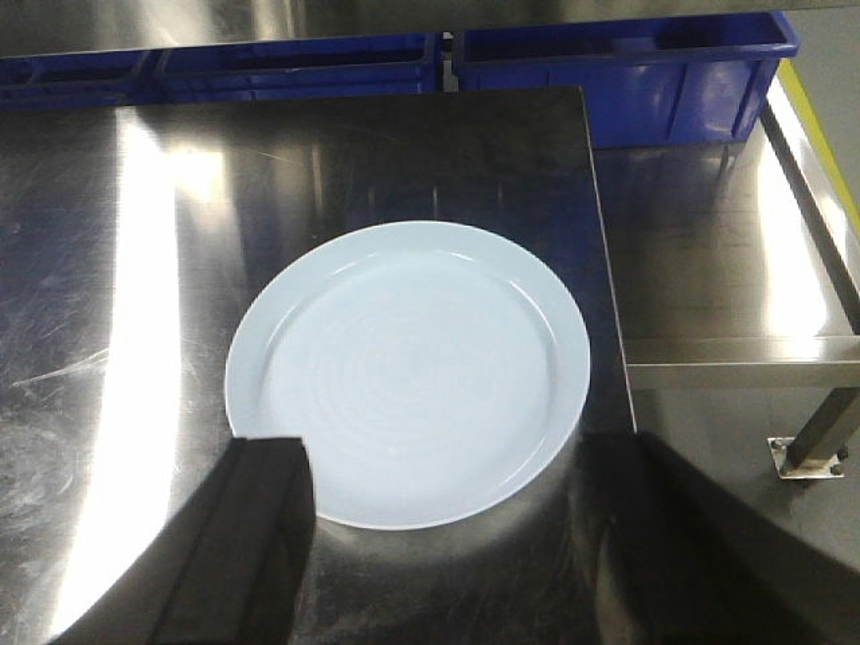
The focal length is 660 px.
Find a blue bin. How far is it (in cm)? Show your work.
Location: (198, 83)
Opposite edges: (155, 73), (439, 62)
Size in the image = √((439 - 155)² + (73 - 62)²) = 284 px
Physical size ≈ 41.0 cm
Distance = focal length · physical size / size in the image = 660 · 41.0 / 284 = 95.3 cm
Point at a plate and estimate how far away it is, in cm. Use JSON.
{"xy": [419, 348], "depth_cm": 36.0}
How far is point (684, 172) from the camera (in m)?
1.06
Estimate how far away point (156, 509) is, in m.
0.32
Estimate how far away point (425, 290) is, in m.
0.39
